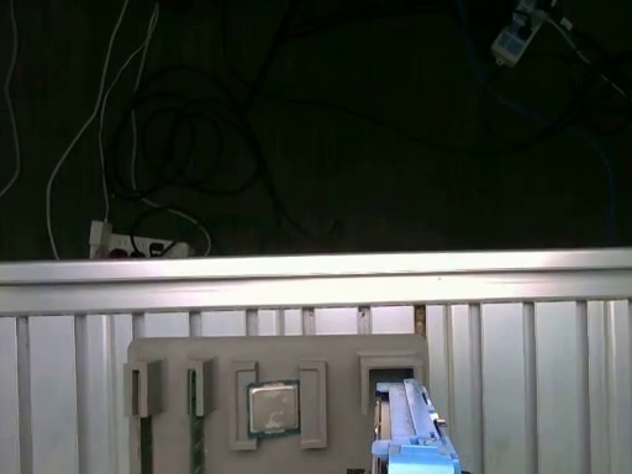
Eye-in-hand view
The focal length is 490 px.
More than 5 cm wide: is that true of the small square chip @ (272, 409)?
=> No
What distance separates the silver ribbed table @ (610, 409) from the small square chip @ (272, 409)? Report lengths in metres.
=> 0.245
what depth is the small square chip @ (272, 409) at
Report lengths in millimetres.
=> 328
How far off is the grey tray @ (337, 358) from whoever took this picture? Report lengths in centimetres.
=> 34.2
